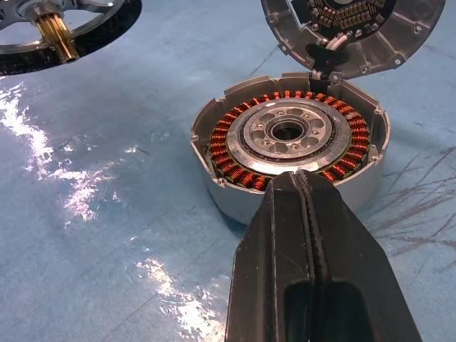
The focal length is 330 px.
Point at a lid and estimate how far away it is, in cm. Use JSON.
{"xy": [360, 8], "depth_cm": 16.0}
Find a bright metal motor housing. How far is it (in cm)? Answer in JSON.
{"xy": [236, 201], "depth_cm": 13.5}
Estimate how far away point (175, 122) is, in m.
0.224
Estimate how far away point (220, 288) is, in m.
0.134
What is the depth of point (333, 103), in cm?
18.1
